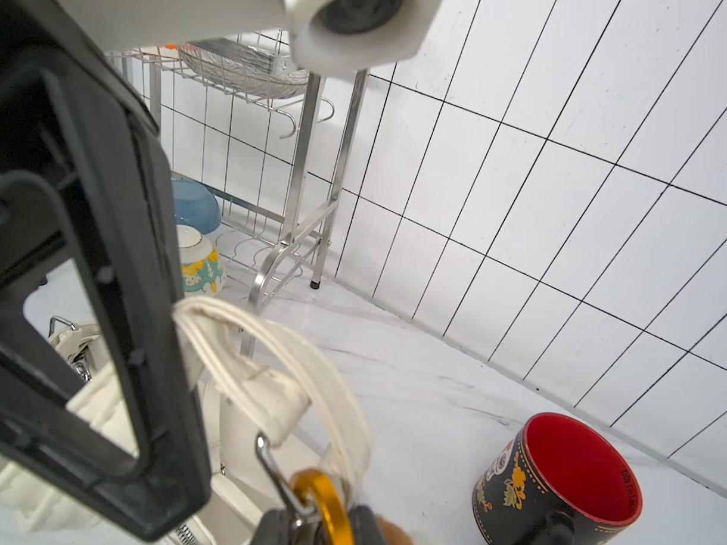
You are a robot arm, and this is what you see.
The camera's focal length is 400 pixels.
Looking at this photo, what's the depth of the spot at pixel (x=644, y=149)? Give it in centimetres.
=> It's 48.3 centimetres away.
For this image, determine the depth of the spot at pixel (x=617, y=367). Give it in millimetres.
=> I'd say 569 millimetres.
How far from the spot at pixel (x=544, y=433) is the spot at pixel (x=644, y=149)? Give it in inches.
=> 12.1 inches or so.
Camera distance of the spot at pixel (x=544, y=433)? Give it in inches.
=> It's 16.3 inches away.
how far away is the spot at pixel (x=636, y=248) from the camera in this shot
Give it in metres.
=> About 0.518 metres from the camera.
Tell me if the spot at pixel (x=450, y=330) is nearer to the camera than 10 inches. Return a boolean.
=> false
